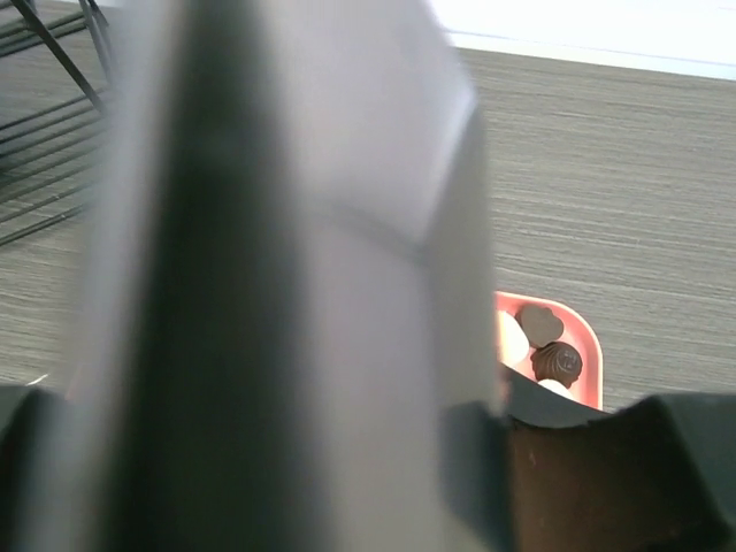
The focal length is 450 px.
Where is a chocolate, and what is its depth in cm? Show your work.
Position in the image: (558, 362)
Opposite edges: (532, 357), (581, 369)
Size in the image = sqrt((581 - 532)^2 + (369 - 357)^2) = 50 px
True size: about 2.8 cm
Depth = focal length * true size / size in the image = 450 * 2.8 / 50 = 25.2 cm
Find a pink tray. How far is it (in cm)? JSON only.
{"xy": [587, 390], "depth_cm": 26.3}
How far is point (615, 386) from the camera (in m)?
0.272
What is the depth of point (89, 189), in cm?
32.6
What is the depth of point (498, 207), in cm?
31.9
